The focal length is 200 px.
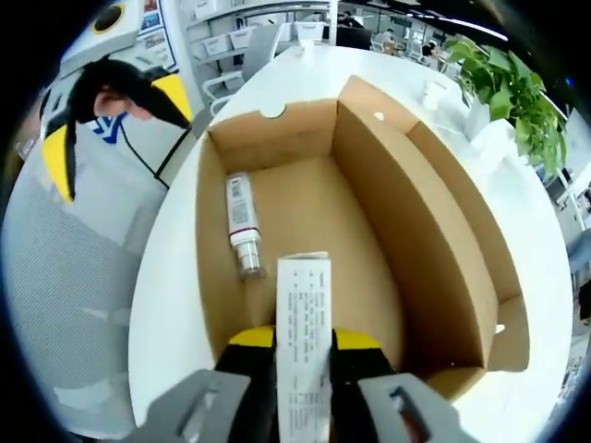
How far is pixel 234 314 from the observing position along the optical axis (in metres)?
0.13

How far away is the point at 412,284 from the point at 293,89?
1.579 ft

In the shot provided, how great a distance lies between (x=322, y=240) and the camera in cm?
19.8

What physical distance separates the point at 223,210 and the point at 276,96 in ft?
1.16

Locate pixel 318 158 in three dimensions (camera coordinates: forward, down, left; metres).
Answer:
(0.252, -0.108, -0.020)

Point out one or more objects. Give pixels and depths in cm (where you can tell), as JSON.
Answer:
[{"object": "white tube", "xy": [243, 221], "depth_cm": 18.0}, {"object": "white carton", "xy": [304, 360], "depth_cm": 8.0}, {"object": "grey mesh chair", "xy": [75, 305]}, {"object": "open cardboard box", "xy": [304, 230], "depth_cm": 20.4}]

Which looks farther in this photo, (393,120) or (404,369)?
(393,120)

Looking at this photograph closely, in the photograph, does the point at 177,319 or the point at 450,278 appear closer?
the point at 450,278

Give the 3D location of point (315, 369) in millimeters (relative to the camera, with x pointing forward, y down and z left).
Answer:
(79, 65, -6)

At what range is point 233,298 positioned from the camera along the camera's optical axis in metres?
0.14

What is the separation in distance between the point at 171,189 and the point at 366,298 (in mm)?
306

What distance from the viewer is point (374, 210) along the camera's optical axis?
191 mm

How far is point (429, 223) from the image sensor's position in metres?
0.12

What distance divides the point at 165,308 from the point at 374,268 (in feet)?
0.77

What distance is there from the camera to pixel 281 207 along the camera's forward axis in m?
0.22

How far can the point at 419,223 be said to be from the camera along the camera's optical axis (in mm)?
128

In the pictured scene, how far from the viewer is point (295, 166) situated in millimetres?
245

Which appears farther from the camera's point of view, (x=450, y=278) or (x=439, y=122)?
(x=439, y=122)
